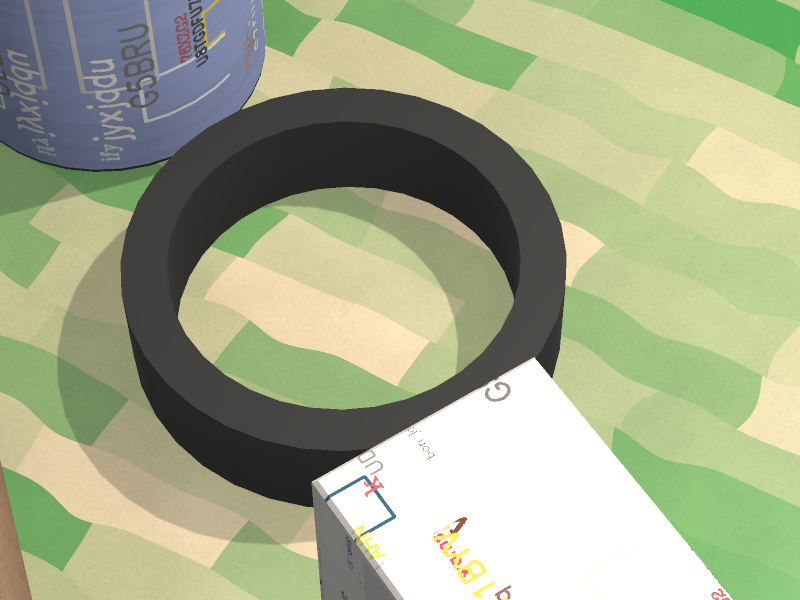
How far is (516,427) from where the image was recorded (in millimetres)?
364

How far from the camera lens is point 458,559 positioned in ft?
1.15

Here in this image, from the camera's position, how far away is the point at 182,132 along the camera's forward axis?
1.676 feet

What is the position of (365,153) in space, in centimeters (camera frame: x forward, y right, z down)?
(50.5, -0.8, -3.3)

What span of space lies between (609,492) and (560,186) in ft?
0.55

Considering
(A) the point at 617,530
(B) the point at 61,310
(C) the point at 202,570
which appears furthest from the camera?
(B) the point at 61,310

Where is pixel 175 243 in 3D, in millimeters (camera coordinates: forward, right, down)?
(484, -49, -12)

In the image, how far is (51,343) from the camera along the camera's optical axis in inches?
19.37

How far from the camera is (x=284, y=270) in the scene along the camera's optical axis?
19.79 inches

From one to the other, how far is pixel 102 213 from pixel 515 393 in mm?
173

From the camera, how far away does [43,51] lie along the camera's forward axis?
480mm

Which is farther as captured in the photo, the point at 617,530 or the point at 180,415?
the point at 180,415

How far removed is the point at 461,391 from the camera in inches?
17.92

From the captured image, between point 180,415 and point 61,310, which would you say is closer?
point 180,415

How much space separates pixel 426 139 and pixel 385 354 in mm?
49

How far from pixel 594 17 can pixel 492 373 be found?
0.12 m

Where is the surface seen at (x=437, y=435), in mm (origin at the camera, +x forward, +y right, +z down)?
(363, 6, 22)

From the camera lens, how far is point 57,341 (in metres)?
0.49

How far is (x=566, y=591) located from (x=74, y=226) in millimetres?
202

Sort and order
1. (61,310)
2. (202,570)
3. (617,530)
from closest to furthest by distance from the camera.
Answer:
(617,530) < (202,570) < (61,310)

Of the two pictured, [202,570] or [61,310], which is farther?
[61,310]

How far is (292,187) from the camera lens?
1.681 ft
